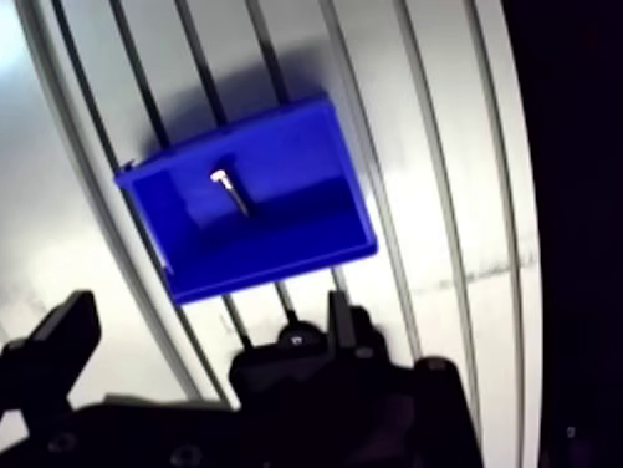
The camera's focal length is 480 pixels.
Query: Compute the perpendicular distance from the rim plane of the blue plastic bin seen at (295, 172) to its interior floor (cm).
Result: 7.0 cm
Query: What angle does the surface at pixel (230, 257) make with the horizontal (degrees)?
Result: 82°
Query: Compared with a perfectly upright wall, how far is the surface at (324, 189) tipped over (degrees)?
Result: 85°
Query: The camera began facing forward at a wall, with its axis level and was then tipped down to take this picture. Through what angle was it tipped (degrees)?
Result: 66°
